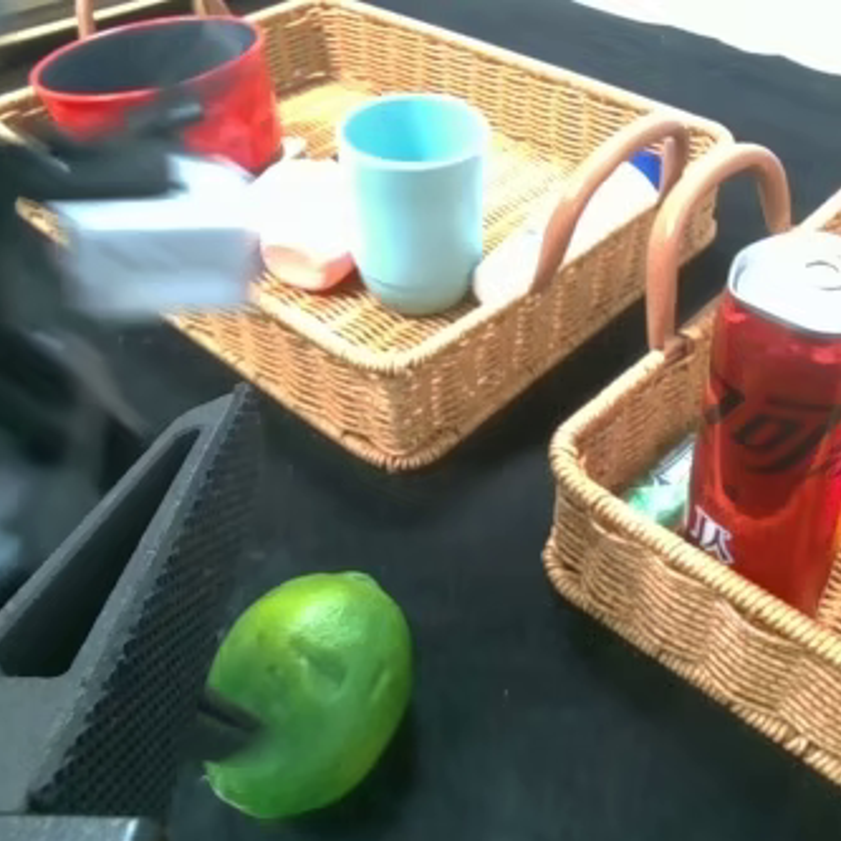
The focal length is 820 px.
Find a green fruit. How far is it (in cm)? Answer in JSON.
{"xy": [314, 657], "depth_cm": 26.0}
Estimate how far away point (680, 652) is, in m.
0.313
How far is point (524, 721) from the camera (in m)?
0.308
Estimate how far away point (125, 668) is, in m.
0.082
